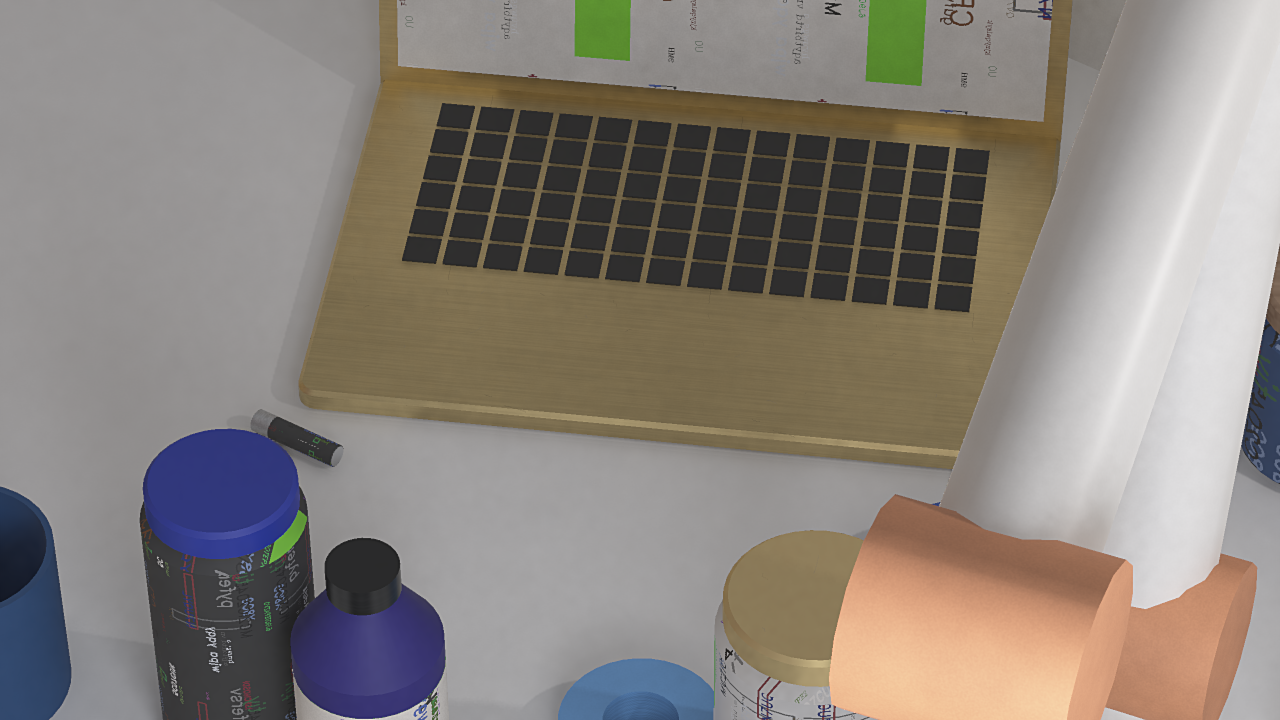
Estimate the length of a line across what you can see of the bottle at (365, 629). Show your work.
Physical span ≈ 6.0 cm
Endpoints: (293, 629), (443, 629)
Apparent span = 443 - 293 = 150 px
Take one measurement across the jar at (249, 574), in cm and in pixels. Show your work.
Physical span ≈ 6.6 cm
Endpoints: (147, 583), (312, 569)
Apparent span = sqrt((312 - 147)^2 + (583 - 569)^2) = 166 px
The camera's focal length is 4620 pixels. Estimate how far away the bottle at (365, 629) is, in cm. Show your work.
Distance = focal length * physical span / apparent span = 4620 * 6.0 / 150 = 184.8 cm
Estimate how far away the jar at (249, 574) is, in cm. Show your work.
Distance = focal length * physical span / apparent span = 4620 * 6.6 / 166 = 183.7 cm
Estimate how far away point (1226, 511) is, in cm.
169.8
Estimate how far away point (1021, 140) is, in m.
2.20
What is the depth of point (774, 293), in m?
2.12
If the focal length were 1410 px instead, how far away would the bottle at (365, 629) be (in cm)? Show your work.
Distance = focal length * physical span / apparent span = 1410 * 6.0 / 150 = 56.4 cm
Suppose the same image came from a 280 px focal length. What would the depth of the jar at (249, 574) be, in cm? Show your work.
Distance = focal length * physical span / apparent span = 280 * 6.6 / 166 = 11.1 cm
